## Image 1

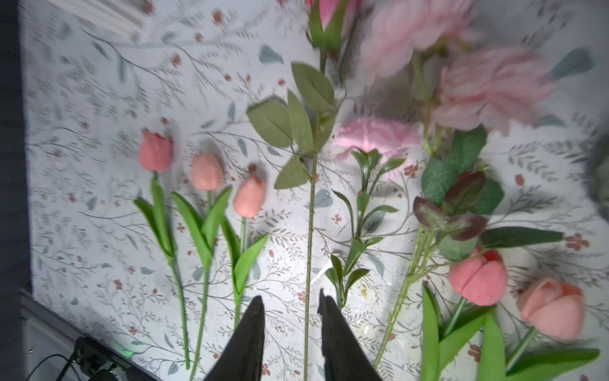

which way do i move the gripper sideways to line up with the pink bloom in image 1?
right
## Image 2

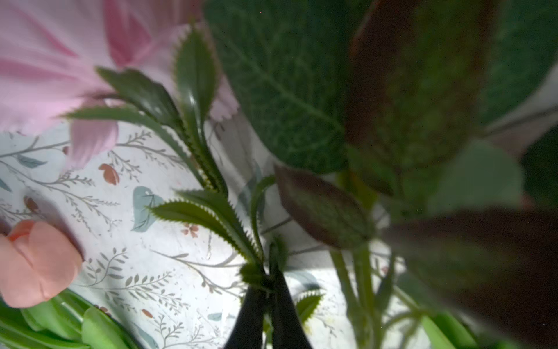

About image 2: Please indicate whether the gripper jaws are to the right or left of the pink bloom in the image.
right
